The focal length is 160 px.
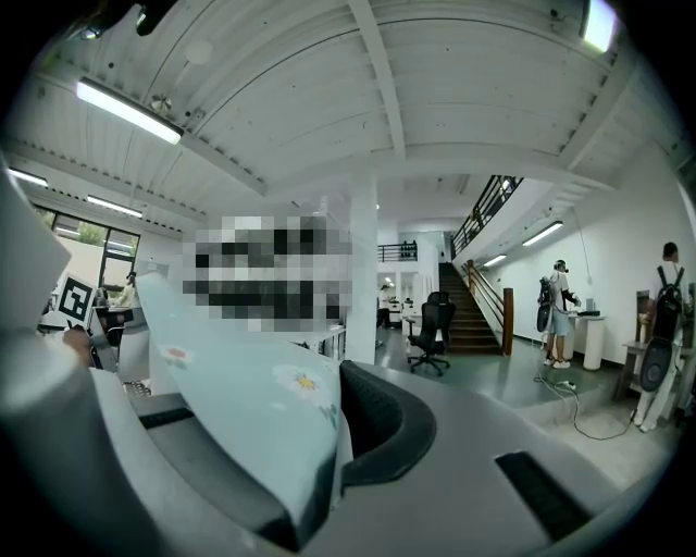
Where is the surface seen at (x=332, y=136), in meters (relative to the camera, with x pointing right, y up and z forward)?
(-0.130, 1.461, 1.351)

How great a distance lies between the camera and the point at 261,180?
1.956 meters

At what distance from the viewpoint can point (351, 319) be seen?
138.1 centimetres

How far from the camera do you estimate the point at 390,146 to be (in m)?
1.418

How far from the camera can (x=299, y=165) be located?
5.769ft

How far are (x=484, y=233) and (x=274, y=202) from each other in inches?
176.26

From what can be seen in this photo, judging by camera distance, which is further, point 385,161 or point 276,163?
point 276,163

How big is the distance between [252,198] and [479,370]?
13.779 feet

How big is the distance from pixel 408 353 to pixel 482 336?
170.6 centimetres

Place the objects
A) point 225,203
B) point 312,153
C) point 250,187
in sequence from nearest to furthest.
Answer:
point 312,153
point 250,187
point 225,203

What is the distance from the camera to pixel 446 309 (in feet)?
6.343

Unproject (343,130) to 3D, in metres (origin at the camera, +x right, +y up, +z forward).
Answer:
(-0.019, 1.462, 1.267)

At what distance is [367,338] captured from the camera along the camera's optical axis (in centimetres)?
135.1

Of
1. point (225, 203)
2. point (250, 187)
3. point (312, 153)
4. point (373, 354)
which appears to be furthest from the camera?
point (225, 203)

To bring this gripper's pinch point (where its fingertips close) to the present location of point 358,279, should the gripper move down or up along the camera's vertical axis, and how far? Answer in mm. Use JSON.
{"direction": "up", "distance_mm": 67}

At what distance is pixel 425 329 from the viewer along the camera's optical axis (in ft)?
6.690

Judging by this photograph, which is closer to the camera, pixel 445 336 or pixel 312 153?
pixel 312 153

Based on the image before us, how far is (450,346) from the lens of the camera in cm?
277.4

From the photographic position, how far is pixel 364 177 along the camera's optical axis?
1530 mm

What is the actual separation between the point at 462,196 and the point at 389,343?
5.493m

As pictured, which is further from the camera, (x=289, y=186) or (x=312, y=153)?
(x=289, y=186)

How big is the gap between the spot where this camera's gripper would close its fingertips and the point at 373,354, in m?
1.433

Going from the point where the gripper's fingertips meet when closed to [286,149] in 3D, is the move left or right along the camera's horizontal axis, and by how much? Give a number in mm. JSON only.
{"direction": "left", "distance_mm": 644}

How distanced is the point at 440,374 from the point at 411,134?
2.833 m

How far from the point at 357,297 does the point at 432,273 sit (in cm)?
225.8

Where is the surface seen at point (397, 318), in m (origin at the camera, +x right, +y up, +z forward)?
(1.699, -1.219, 5.135)

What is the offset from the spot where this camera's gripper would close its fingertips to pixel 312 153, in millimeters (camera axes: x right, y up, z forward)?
(-360, 1492, 1474)
